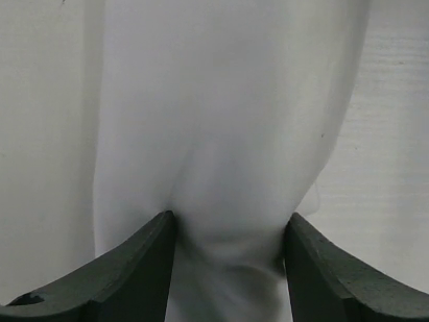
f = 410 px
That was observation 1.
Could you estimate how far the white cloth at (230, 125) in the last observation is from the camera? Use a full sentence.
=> The estimated depth of the white cloth at (230, 125) in the last observation from the camera is 0.166 m.
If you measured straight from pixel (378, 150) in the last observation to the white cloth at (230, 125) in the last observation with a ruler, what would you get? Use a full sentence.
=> Pixel (378, 150) in the last observation and the white cloth at (230, 125) in the last observation are 0.072 m apart.
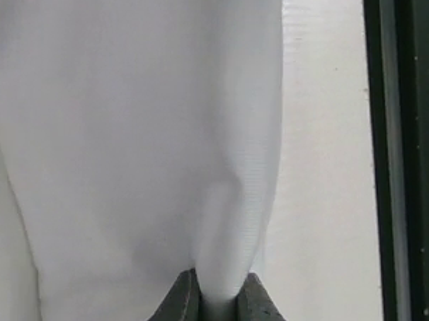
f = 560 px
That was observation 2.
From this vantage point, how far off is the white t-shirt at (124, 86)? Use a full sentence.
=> Relative to the camera, the white t-shirt at (124, 86) sits at a depth of 0.154 m.
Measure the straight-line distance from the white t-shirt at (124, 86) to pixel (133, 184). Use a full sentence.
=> The straight-line distance between the white t-shirt at (124, 86) and pixel (133, 184) is 0.027 m.
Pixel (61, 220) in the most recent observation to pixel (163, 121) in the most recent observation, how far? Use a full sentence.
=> Going straight from pixel (61, 220) in the most recent observation to pixel (163, 121) in the most recent observation covers 0.044 m.
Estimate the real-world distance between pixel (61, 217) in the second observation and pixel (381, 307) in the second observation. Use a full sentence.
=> A string stretched from pixel (61, 217) in the second observation to pixel (381, 307) in the second observation would measure 0.187 m.
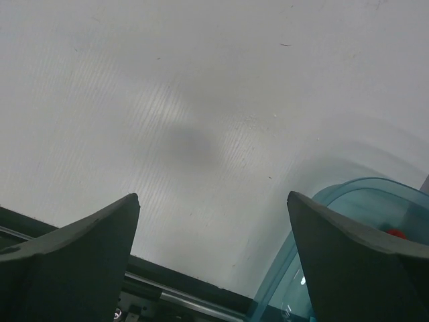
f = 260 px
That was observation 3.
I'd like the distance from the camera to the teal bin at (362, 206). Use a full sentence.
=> From where the picture was taken, the teal bin at (362, 206) is about 0.380 m away.
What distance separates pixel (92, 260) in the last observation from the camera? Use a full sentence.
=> From the look of it, pixel (92, 260) in the last observation is 0.089 m from the camera.
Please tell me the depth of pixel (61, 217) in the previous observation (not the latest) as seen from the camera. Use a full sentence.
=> Pixel (61, 217) in the previous observation (not the latest) lies at roughly 0.164 m from the camera.
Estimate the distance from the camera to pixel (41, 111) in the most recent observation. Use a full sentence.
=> The z-distance from the camera to pixel (41, 111) in the most recent observation is 0.317 m.
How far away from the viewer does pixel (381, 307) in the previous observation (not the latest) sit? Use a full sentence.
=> Pixel (381, 307) in the previous observation (not the latest) lies at roughly 0.282 m from the camera.
